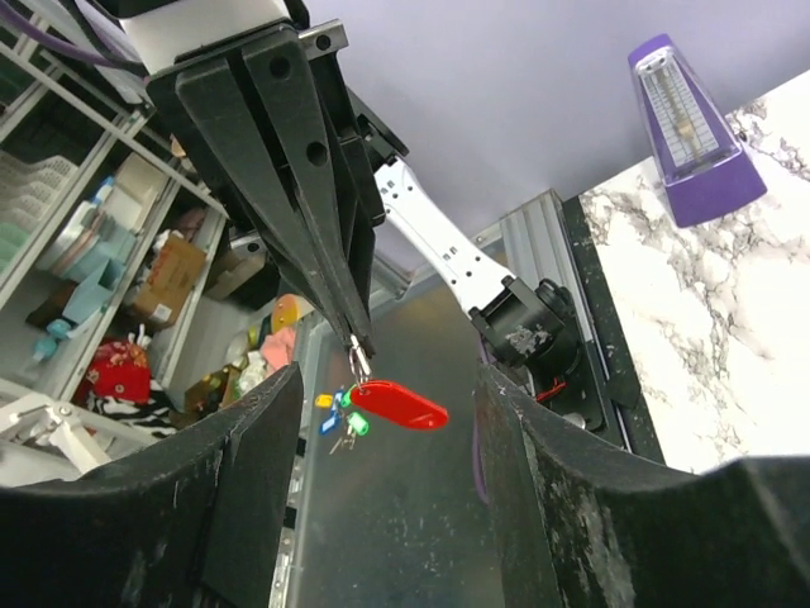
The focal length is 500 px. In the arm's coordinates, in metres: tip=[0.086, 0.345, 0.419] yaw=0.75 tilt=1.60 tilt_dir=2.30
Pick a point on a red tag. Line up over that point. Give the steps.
Red tag: pixel (381, 398)
Where the gripper would land: (721, 604)
Offset right in the image ≈ -0.023 m
Offset up in the image ≈ 0.012 m
Image right, in the arm's axes = (cos(yaw), sin(yaw)) = (cos(0.75), sin(0.75)) = (0.732, 0.682)
Image up, in the arm's axes = (-sin(yaw), cos(yaw)) = (-0.682, 0.732)
Move = offset right × image right + offset up × image up = -0.023 × (0.732, 0.682) + 0.012 × (-0.682, 0.732) = (-0.025, -0.007) m
New position = tip + move = (0.086, 0.345) + (-0.025, -0.007) = (0.061, 0.338) m
Length of the move = √((-0.025)² + (-0.007)²) = 0.026 m
Lined up already (within 0.02 m)? 0.026 ≥ 0.02, so no
